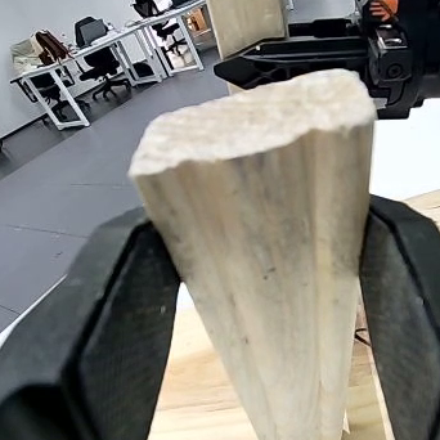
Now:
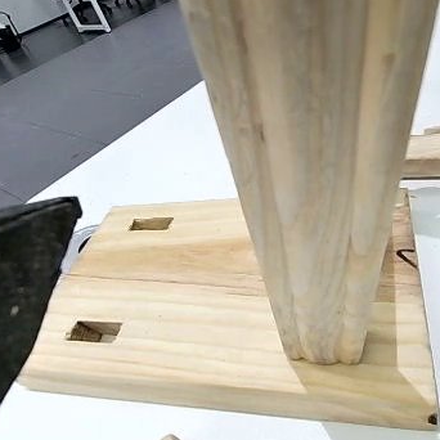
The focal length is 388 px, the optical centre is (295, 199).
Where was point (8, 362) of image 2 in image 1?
on the gripper
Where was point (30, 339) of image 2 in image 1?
on the gripper
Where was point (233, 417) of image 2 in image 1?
out of view
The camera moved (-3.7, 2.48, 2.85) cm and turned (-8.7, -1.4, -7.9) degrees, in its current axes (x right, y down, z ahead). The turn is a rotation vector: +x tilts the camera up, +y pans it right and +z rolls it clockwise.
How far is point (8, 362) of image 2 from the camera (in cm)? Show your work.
In image 1: it moves with the camera, so can't triangulate
Depth by eye ≈ 7.2 cm
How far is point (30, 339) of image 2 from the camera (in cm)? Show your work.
In image 1: it moves with the camera, so can't triangulate
Depth by eye ≈ 7.9 cm
